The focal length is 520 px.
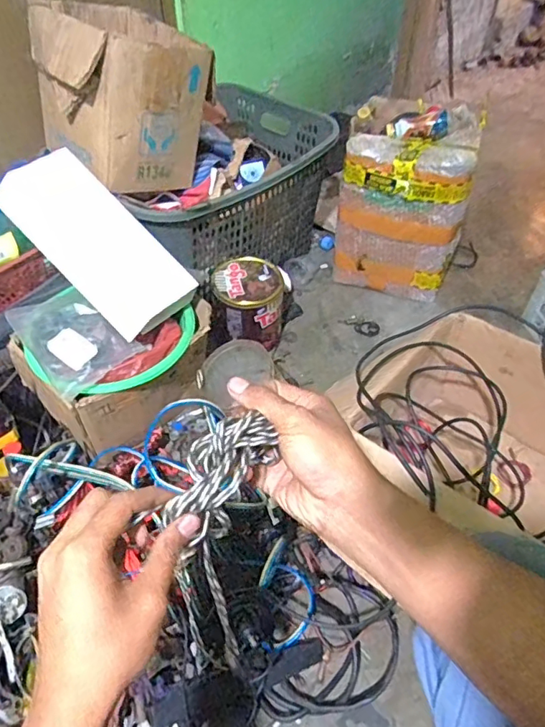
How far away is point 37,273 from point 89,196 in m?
0.165

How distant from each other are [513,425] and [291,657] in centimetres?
53.7

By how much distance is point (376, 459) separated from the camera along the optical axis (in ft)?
2.232

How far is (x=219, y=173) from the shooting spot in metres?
1.004

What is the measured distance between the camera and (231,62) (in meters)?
1.327

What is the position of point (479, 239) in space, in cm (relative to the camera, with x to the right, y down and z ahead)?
(51.1, -30.6, 128.9)

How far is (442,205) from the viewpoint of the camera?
1010 mm

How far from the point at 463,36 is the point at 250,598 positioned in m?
2.136

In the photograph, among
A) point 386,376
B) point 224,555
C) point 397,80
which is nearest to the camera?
point 224,555

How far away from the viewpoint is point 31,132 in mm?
1042

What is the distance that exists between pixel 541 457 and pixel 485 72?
177.2 centimetres

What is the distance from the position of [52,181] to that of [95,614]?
761 mm

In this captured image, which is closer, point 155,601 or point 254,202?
point 155,601

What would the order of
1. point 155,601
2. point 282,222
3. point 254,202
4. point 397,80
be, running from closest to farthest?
point 155,601 → point 254,202 → point 282,222 → point 397,80

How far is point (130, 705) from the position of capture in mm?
660

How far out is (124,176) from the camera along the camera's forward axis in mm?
921

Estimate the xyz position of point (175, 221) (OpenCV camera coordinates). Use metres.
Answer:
(-0.167, -0.244, 0.897)

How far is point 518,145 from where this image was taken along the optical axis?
171.3 centimetres

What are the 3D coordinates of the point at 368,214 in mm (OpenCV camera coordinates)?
(199, -311, 1086)

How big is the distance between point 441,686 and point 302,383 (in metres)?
0.691

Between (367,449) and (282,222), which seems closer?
(367,449)

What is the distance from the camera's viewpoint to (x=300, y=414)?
360 mm

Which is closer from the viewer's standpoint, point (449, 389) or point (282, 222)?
point (449, 389)
